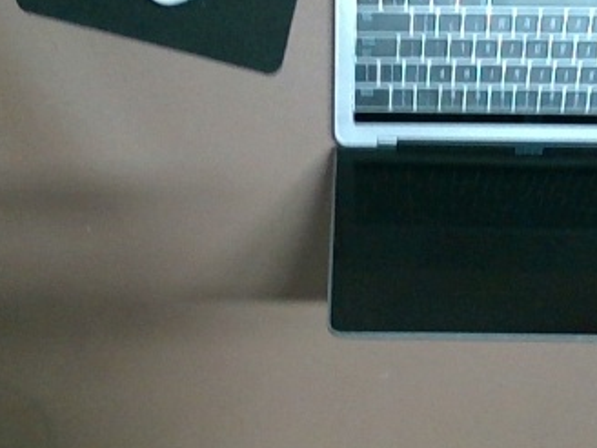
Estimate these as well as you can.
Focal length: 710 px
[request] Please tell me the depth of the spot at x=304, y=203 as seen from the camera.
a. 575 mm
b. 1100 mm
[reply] a
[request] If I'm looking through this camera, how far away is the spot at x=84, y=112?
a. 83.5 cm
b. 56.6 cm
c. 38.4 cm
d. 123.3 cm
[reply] b
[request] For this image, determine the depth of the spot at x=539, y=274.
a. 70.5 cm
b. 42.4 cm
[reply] b
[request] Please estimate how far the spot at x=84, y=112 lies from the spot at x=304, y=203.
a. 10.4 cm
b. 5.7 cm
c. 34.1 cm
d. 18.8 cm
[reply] d
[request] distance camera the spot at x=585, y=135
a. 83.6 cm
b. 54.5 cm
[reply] b
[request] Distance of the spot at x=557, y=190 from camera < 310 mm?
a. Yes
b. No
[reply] b
